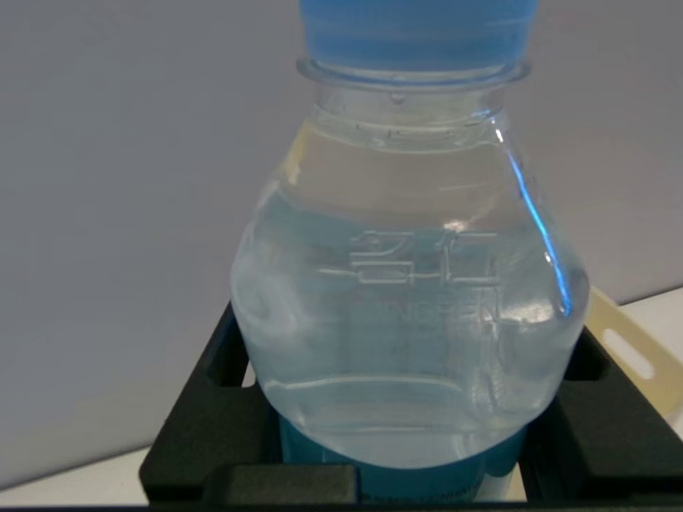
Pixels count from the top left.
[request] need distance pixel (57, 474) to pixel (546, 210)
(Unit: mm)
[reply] 429
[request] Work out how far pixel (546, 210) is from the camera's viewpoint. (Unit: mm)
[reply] 344
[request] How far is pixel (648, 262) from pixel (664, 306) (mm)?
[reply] 70
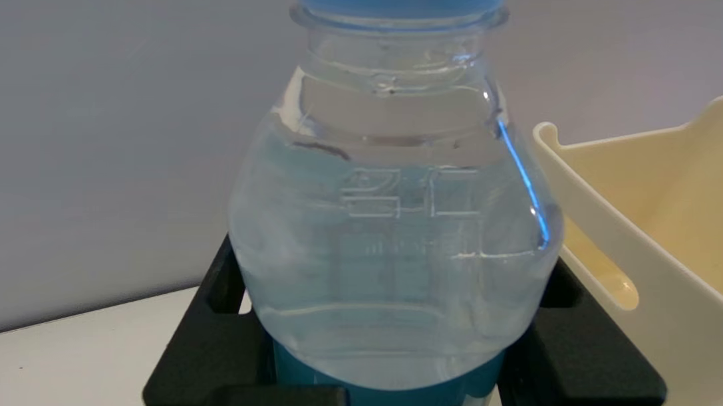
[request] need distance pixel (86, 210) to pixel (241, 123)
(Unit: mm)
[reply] 87
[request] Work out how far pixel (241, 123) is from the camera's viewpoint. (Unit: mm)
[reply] 203
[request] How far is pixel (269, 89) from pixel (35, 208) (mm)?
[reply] 122
